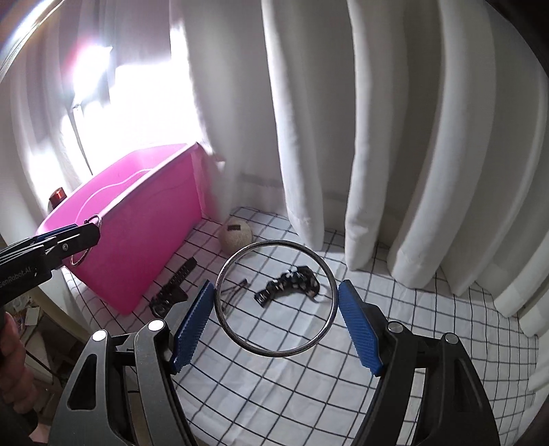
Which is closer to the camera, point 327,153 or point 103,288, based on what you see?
point 103,288

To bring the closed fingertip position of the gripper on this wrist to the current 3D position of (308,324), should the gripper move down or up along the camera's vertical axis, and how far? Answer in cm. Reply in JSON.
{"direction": "down", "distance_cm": 9.7}

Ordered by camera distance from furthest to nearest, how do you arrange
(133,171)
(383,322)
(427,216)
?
(133,171), (427,216), (383,322)

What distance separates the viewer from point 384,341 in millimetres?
67

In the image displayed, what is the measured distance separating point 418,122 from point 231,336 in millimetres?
336

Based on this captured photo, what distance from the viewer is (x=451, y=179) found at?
18.1 cm

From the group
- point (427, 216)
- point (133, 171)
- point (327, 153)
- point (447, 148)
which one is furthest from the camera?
point (133, 171)

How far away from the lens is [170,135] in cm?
46.7

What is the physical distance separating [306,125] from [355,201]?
0.412 ft

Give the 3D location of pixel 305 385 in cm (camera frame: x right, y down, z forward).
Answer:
(3.9, 19.9, 22.4)

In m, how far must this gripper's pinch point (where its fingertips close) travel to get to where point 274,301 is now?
0.21

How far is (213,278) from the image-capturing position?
1.186 ft

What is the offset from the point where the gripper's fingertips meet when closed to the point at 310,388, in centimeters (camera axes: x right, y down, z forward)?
(4.4, 16.6, 9.1)

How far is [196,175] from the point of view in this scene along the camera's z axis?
0.43m

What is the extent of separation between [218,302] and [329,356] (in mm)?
218

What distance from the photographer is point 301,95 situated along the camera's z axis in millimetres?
228

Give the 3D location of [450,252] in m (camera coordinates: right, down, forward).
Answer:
(0.340, 0.036, 0.308)

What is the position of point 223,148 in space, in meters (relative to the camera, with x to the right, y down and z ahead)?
(-0.101, -0.165, 0.374)

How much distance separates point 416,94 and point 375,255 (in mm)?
298

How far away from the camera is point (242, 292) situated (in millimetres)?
339

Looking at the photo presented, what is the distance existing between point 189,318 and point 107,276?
10.68 inches

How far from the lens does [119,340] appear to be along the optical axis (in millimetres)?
62

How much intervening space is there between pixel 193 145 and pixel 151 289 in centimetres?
28.8

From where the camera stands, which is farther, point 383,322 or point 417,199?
point 417,199

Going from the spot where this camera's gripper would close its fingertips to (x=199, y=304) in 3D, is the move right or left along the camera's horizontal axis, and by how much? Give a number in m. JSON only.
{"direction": "left", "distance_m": 0.037}

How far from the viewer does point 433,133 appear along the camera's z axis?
0.18 metres

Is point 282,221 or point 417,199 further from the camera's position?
point 282,221
